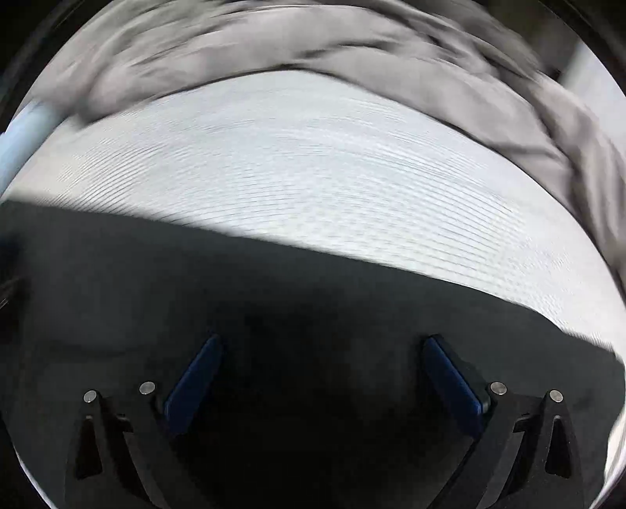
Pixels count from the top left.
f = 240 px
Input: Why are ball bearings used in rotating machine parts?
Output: They reduce friction so that the parts can turn smoothly with less wear.
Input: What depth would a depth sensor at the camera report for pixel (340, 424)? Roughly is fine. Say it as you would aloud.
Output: ninety-two millimetres
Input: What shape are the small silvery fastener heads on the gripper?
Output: Round
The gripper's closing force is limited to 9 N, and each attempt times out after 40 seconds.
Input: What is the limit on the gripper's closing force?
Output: The closing force is limited to 9 N.
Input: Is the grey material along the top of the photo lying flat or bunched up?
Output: Bunched up
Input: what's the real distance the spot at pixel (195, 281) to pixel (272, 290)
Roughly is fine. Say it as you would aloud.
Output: forty-four millimetres
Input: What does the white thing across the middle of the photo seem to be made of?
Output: It seems to be made of fabric with a fine texture.
